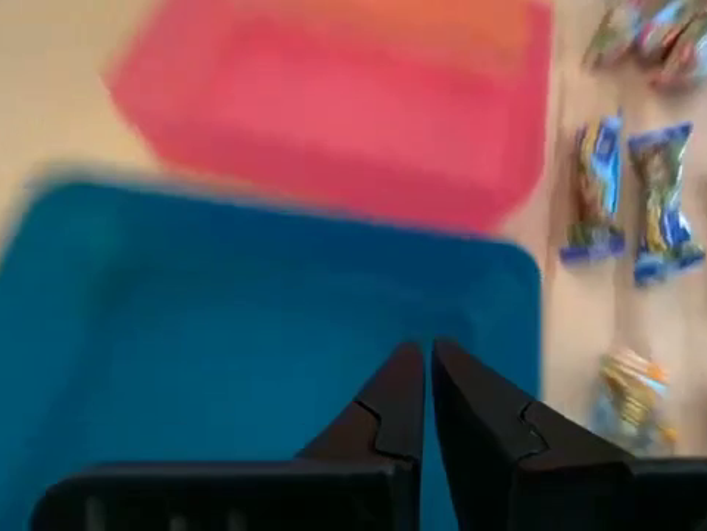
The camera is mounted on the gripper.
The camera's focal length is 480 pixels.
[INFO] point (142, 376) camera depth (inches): 10
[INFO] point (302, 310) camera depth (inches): 11
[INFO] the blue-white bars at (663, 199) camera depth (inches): 13
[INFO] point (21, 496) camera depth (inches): 9
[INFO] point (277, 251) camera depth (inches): 11
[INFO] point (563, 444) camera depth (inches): 2
